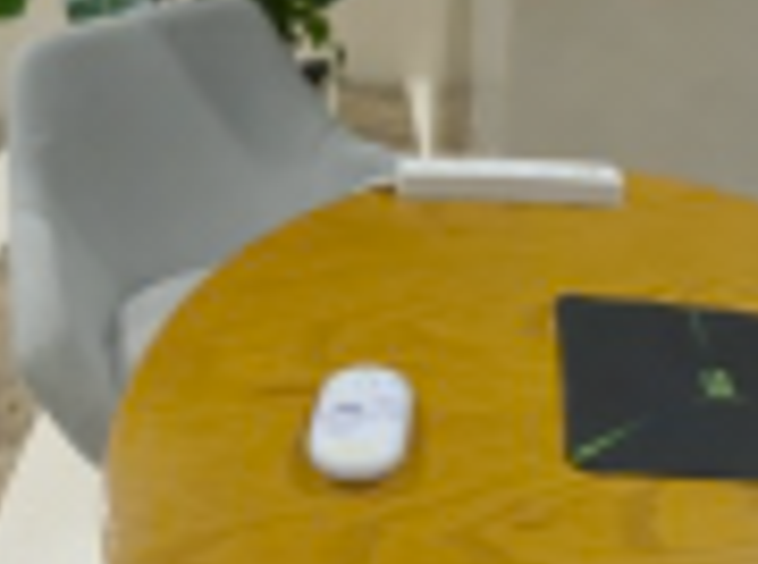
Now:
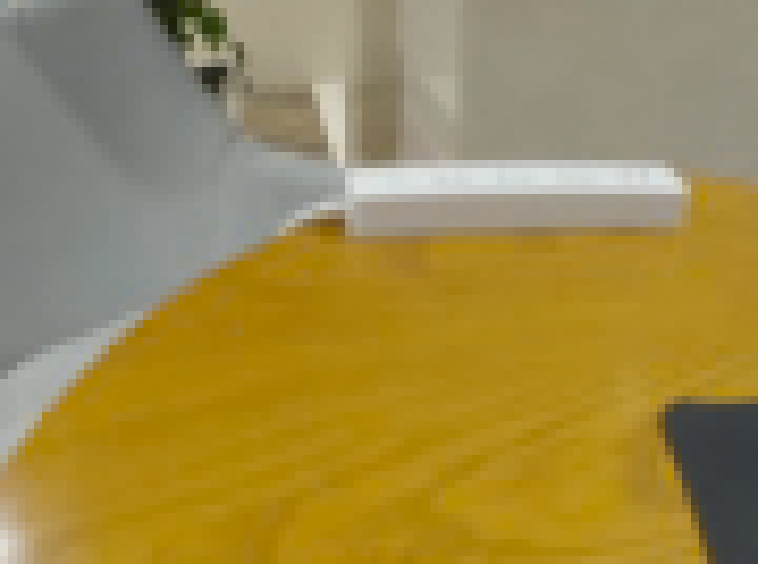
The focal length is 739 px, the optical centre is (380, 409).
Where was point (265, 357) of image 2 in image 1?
[338, 257]
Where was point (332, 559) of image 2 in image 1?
[360, 344]
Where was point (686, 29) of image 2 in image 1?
[691, 63]
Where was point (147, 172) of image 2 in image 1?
[261, 149]
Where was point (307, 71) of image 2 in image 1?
[401, 68]
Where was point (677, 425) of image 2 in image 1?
[564, 306]
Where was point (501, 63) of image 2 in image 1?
[538, 84]
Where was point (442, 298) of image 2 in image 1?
[446, 235]
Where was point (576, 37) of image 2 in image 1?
[600, 67]
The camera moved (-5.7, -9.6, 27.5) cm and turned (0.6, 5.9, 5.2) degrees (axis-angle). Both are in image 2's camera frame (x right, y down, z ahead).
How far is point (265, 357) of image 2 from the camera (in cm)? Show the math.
In image 1: (338, 257)
Lens distortion: small
Corrected for the turn = (338, 257) rotated by (-0.6, -5.9, -5.2) degrees = (248, 271)
Disparity in y = 271 - 357 = -86 px
Pixels from centre = 271 - 409 = -138 px
Depth = (focal length * move down - pixels from centre * move ahead) / disparity = (739 * (-9.6) - (-138) * 27.5) / (-86) = (-7094.4 - (-3795)) / (-86) = -3299.4 / (-86) = 38.4 cm
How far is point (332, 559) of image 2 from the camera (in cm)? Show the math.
In image 1: (360, 344)
Lens distortion: small
Corrected for the turn = (360, 344) rotated by (-0.6, -5.9, -5.2) degrees = (278, 357)
Disparity in y = 357 - 559 = -202 px
Pixels from centre = 357 - 409 = -52 px
Depth = (focal length * move down - pixels from centre * move ahead) / disparity = (739 * (-9.6) - (-52) * 27.5) / (-202) = (-7094.4 - (-1430)) / (-202) = -5664.4 / (-202) = 28.0 cm
